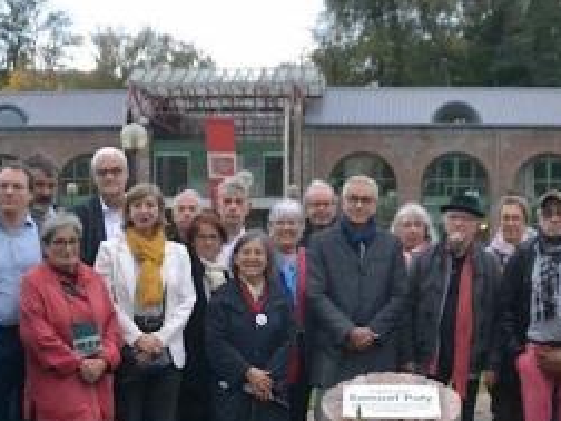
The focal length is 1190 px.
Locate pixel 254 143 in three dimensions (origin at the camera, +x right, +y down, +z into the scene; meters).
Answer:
(-1.04, -2.70, 49.32)

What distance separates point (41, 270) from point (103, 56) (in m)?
69.6

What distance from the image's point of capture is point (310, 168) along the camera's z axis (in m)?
47.5

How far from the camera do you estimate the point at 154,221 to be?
24.0ft

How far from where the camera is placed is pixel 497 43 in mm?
72236

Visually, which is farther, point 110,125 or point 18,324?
point 110,125

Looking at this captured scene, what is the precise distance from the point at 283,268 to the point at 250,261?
0.57 metres

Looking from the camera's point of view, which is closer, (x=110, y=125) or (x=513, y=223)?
(x=513, y=223)

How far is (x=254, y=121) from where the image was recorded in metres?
47.9

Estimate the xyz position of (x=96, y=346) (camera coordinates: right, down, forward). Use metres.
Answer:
(-1.04, 0.77, 6.72)

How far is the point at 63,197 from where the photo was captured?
48537mm

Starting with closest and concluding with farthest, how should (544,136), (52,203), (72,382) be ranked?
(72,382) → (52,203) → (544,136)

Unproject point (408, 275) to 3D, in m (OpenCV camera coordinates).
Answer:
(0.86, 0.43, 8.00)

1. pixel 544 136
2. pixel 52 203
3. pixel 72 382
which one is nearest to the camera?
pixel 72 382

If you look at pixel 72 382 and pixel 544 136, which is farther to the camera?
pixel 544 136

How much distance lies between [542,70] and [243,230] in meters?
61.7

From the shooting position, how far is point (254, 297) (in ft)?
24.6

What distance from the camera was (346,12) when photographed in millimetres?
75474

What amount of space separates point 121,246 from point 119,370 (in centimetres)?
75

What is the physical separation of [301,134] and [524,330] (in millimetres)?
39078

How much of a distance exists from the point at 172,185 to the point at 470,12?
32.7 metres

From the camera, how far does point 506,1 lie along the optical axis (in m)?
73.4

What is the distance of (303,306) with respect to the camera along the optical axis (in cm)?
795
